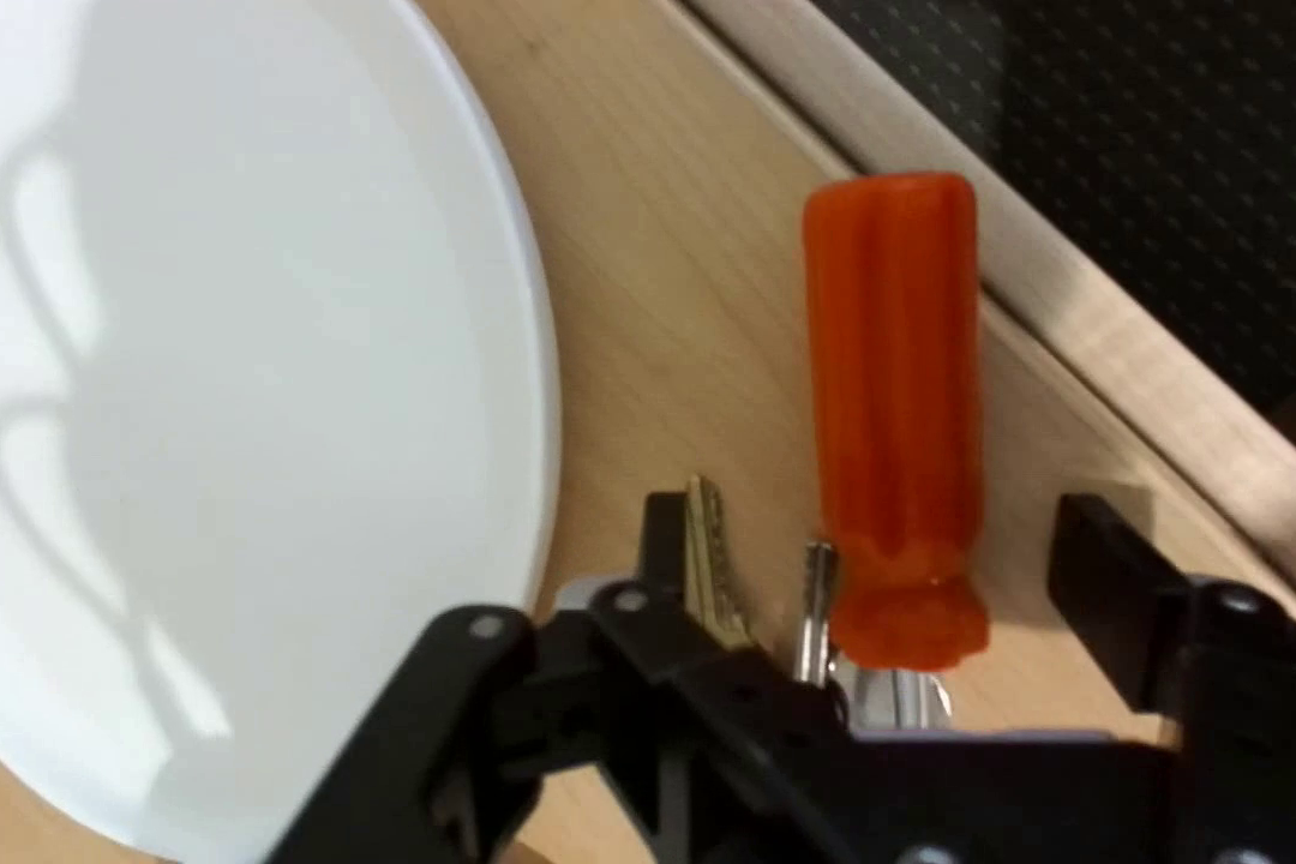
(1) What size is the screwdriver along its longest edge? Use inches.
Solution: Roughly 3.5 inches.
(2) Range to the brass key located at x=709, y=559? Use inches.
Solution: Roughly 7.1 inches.
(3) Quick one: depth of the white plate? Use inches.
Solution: Roughly 8.5 inches.
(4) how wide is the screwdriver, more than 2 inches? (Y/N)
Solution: N.
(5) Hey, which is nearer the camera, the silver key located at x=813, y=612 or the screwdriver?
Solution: The screwdriver.
